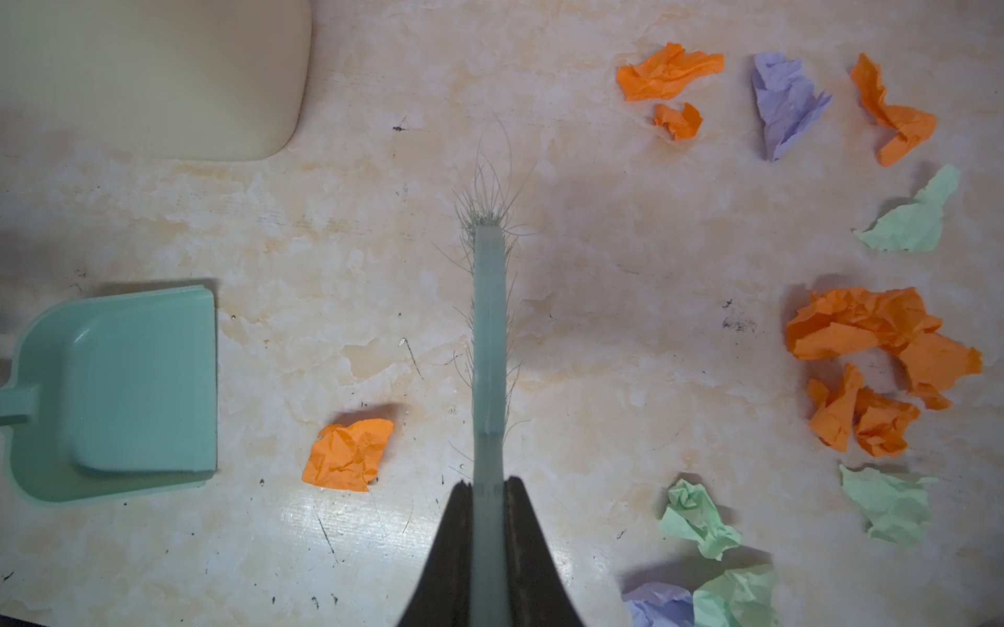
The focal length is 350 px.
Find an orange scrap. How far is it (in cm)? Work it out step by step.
Location: (657, 79)
Endpoints: (660, 50), (681, 91)
Size in pixels = √((681 - 660)² + (91 - 50)²) = 46 px
Real size ≈ 3.7 cm
Distance = focal length × real size / size in pixels = 350 × 3.7 / 46 = 28.2 cm
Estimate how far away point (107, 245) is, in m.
0.305
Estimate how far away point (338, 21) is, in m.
0.337
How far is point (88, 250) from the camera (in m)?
0.305
